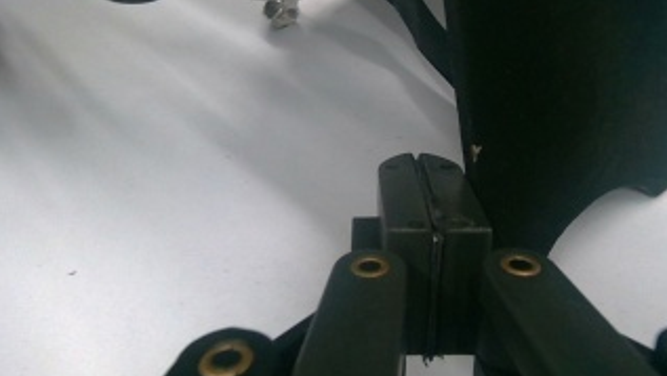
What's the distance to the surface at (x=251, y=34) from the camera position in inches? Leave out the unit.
6.5
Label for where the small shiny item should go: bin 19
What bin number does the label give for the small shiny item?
The label gives bin 19.
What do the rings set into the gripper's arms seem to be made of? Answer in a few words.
Brass-coloured metal
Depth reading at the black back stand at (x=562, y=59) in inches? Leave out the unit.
3.3
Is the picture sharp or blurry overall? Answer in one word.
Blurry
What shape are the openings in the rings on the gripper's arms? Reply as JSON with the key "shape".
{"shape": "round"}
